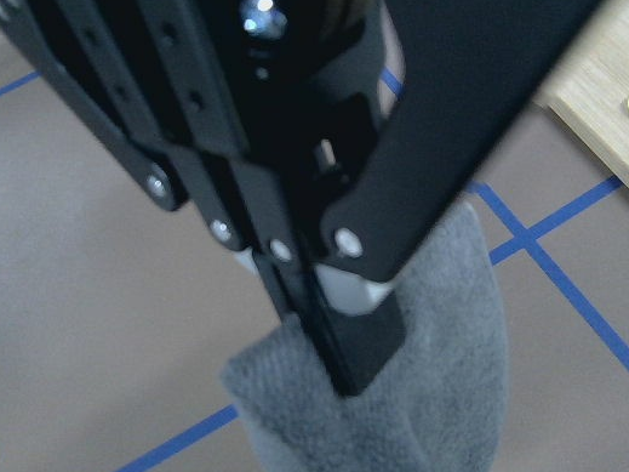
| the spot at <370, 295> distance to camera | 4.2 inches |
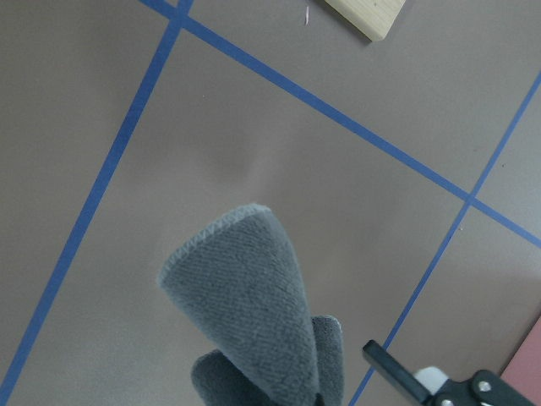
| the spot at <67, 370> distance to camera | 14.1 inches |
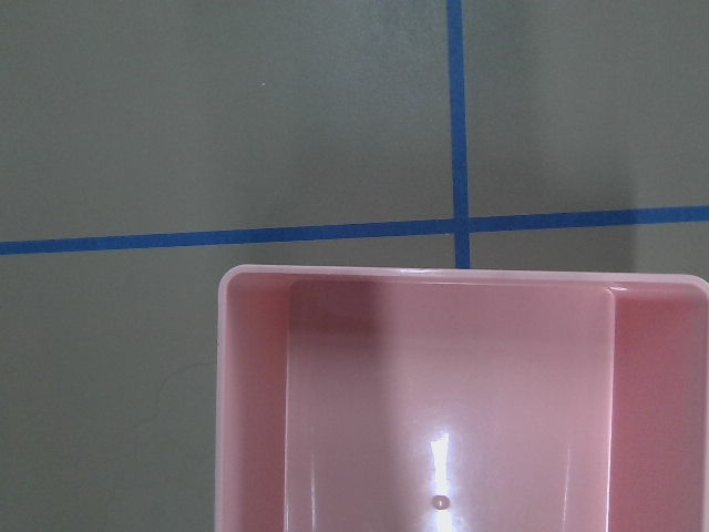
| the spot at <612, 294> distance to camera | 13.3 inches |
